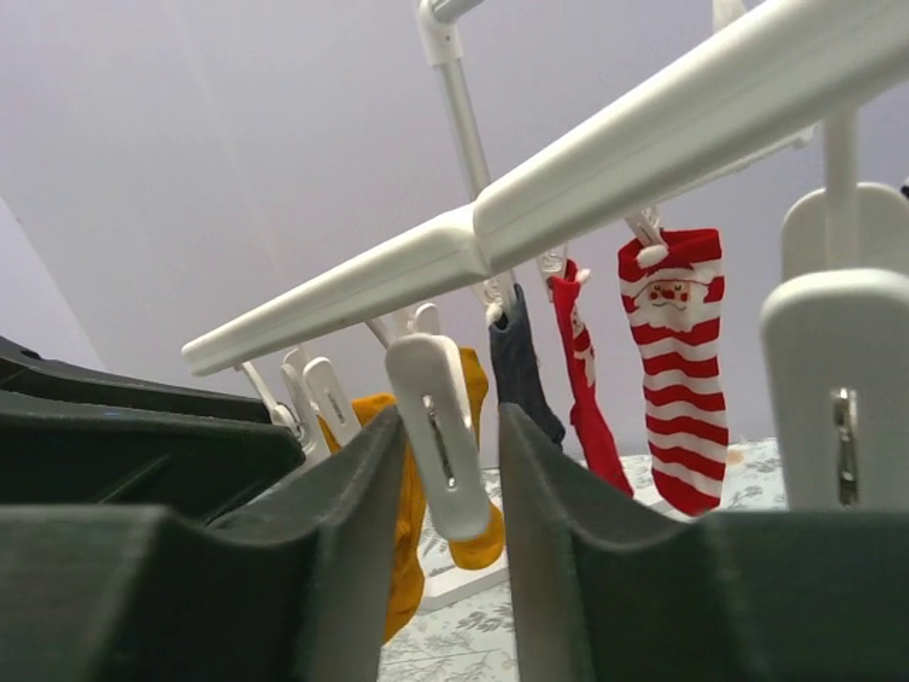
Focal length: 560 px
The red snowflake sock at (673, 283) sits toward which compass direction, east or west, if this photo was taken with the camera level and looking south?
west
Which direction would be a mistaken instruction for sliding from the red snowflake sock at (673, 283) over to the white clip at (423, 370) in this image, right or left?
right
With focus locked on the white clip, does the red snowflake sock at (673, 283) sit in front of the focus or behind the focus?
behind the focus
